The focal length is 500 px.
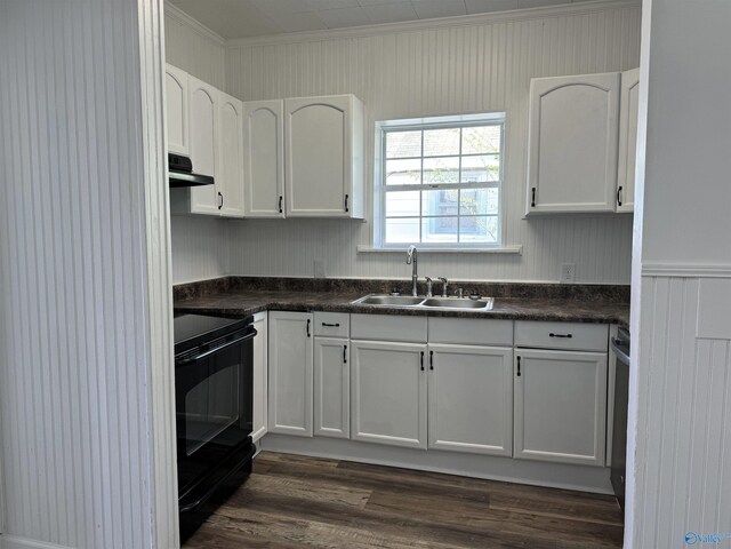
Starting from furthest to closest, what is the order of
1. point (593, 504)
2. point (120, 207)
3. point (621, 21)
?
point (621, 21)
point (593, 504)
point (120, 207)

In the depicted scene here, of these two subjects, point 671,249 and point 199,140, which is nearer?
point 671,249

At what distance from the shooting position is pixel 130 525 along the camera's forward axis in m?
1.82

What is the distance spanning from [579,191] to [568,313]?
720 millimetres

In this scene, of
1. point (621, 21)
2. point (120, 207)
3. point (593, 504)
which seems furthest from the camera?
point (621, 21)

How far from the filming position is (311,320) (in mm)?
2873

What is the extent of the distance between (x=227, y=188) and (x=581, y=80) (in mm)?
2143

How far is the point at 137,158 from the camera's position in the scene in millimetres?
1699

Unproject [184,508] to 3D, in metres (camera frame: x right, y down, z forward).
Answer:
(-0.74, 0.95, 2.04)

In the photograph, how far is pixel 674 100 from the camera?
4.71ft

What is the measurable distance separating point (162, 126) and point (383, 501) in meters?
1.95

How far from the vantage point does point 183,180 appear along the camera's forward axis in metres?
2.42

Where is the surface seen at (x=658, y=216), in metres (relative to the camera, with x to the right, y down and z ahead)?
(0.86, -0.17, 1.47)

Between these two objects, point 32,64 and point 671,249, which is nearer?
point 671,249

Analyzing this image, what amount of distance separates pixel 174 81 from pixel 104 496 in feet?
6.45

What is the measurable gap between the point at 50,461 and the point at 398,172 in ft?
8.35

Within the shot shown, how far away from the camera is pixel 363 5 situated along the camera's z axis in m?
2.94

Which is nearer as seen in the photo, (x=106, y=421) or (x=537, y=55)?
(x=106, y=421)

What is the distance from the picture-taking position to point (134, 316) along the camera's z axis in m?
1.75

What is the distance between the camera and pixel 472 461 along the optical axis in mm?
2732

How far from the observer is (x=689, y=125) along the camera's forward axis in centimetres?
144

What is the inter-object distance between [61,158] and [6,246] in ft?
1.37

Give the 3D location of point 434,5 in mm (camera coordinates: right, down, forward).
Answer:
(405, -1578, 2936)
